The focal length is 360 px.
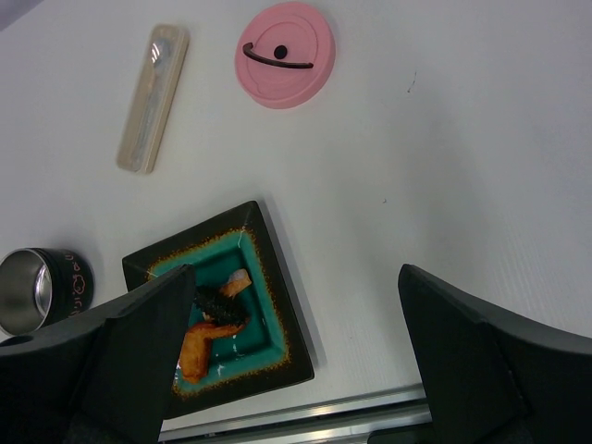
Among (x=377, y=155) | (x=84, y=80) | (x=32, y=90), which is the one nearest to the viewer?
(x=377, y=155)

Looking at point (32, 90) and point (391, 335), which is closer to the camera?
point (391, 335)

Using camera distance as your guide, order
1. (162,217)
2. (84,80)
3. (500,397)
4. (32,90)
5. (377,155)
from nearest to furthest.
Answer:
(500,397) < (377,155) < (162,217) < (84,80) < (32,90)

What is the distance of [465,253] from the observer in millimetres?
353

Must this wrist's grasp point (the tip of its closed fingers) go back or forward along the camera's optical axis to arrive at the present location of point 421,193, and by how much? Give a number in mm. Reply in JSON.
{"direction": "forward", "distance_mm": 223}

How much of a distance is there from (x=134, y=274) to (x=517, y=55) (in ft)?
1.623

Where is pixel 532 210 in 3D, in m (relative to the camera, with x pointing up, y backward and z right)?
(0.015, -0.337, 0.218)

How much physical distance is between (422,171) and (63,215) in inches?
20.33

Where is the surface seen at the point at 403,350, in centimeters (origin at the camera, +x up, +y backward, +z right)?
(-12.6, -36.6, 10.6)

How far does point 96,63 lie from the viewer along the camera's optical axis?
54.5 cm

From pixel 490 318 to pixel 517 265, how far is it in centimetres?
29.5

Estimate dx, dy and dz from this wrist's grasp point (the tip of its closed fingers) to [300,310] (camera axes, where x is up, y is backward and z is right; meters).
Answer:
(-0.075, -0.257, 0.002)

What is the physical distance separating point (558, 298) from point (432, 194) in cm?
14.6

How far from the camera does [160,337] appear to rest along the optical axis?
114 mm

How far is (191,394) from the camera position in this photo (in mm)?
425

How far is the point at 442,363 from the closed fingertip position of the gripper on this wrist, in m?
0.065

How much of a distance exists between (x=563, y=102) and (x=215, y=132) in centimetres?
37.8

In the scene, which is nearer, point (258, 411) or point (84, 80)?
point (258, 411)

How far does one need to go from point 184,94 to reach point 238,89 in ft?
0.269

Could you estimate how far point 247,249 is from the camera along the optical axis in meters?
0.419

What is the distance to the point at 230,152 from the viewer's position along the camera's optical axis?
0.453 meters

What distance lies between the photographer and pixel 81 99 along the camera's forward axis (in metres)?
0.550

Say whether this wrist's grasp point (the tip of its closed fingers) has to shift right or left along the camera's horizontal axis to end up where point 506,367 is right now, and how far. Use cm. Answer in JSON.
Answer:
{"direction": "right", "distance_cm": 4.4}

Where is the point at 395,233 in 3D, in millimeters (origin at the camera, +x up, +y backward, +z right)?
(-8, -378, 100)

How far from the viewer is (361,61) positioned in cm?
40.4

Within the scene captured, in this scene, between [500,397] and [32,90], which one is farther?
[32,90]

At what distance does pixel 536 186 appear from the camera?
33.8cm
